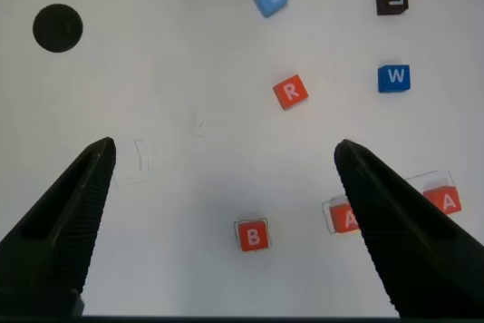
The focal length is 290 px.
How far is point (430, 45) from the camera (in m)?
0.359
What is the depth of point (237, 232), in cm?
34.4
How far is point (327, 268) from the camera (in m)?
0.347
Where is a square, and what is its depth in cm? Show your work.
Location: (251, 229)
Endpoints: (250, 220), (254, 251)
Size in pixels = sqrt((254 - 250)^2 + (251 - 220)^2) = 31 px
Physical size: about 3.5 cm
Depth = focal length * physical size / size in pixels = 290 * 3.5 / 31 = 32.7 cm
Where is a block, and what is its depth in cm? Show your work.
Location: (291, 92)
Endpoints: (277, 98), (303, 86)
Size in pixels = sqrt((303 - 277)^2 + (98 - 86)^2) = 29 px
Physical size: about 3.2 cm
Depth = focal length * physical size / size in pixels = 290 * 3.2 / 29 = 32.0 cm
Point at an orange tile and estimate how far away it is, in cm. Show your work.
Location: (345, 224)
Endpoints: (340, 205), (347, 232)
Size in pixels = sqrt((347 - 340)^2 + (232 - 205)^2) = 28 px
Physical size: about 3.1 cm
Depth = focal length * physical size / size in pixels = 290 * 3.1 / 28 = 32.1 cm
